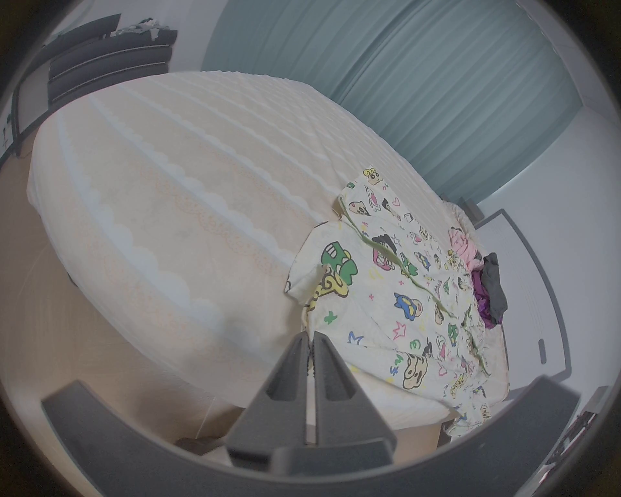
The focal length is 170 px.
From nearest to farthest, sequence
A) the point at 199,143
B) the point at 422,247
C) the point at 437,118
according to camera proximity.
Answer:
the point at 199,143 < the point at 422,247 < the point at 437,118

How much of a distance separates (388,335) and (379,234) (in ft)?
0.496

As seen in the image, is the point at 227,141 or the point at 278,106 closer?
the point at 227,141

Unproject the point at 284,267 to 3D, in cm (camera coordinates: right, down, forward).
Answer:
(-2.1, 1.6, 14.4)

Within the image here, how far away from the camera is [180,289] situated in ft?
0.310

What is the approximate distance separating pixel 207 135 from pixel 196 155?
52 millimetres

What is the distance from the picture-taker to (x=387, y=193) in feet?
1.176

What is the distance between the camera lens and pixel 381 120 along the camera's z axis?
1125 mm

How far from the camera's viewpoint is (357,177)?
1.098 feet

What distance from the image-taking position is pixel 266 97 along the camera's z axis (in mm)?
364

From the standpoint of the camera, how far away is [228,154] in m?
0.178

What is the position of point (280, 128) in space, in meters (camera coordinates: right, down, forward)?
(-0.058, -0.238, 0.286)

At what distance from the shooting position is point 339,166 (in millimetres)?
319

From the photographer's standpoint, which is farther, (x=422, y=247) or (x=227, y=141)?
(x=422, y=247)

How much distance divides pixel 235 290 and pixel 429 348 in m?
0.260

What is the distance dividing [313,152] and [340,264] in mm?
233

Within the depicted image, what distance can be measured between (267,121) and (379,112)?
1360mm

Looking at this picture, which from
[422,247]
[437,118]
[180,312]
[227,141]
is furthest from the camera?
[437,118]

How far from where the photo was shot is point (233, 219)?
0.140 metres

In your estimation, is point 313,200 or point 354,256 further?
point 313,200

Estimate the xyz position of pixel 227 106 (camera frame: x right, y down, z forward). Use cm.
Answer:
(-15.8, -27.2, 24.2)

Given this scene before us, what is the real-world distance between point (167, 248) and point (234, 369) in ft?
0.319

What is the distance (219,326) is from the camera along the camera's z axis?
0.321 ft
